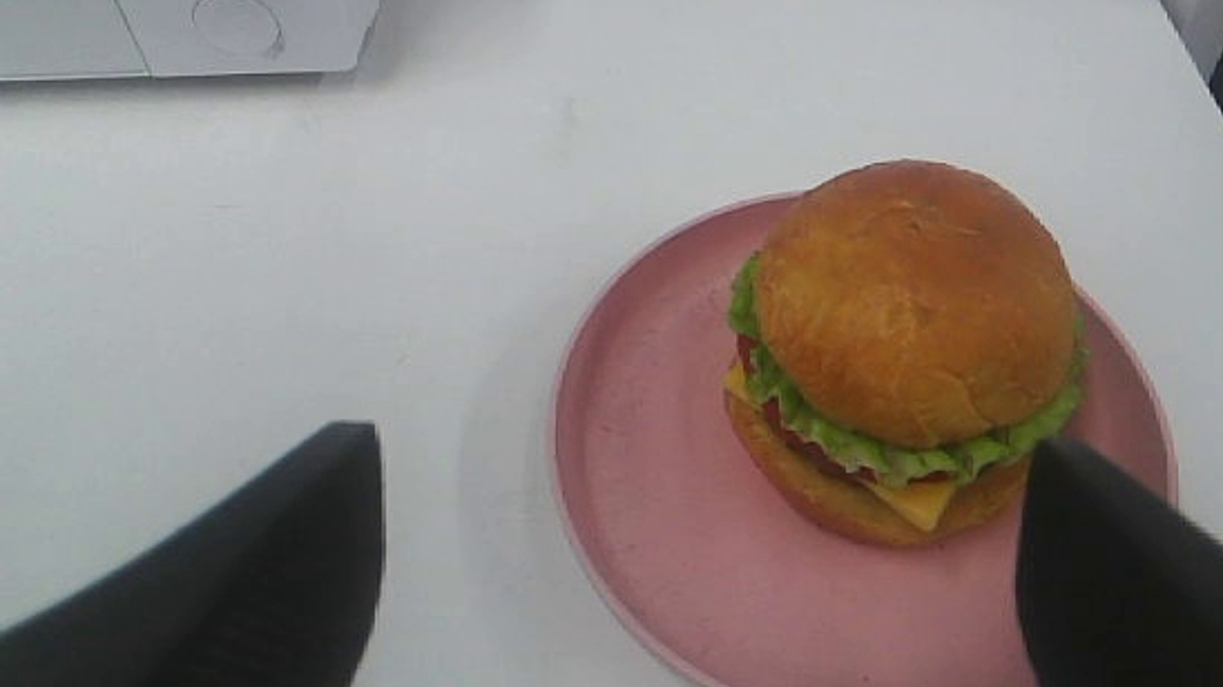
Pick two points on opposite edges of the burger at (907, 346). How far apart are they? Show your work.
Actual size ≈ 11.7 cm
Endpoints: (773, 481), (1035, 220)
Size in the image = √((1035 - 773)² + (481 - 220)²) = 370 px
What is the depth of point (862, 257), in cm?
32.8
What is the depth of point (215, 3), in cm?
48.0
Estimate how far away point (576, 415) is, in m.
0.385
